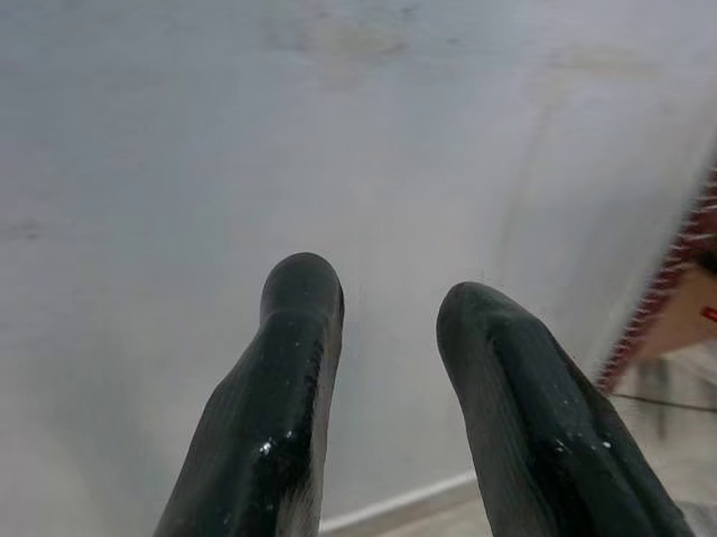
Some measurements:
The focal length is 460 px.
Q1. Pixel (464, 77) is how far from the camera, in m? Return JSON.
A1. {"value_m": 0.389}

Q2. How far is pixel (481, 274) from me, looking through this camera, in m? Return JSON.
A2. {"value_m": 0.535}

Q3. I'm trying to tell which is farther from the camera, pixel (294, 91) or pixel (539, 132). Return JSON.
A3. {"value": "pixel (539, 132)"}

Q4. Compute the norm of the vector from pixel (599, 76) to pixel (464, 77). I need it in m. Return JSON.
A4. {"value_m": 0.147}

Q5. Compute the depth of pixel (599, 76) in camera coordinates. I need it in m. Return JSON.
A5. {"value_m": 0.432}

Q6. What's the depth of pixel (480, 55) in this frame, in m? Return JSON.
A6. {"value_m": 0.382}

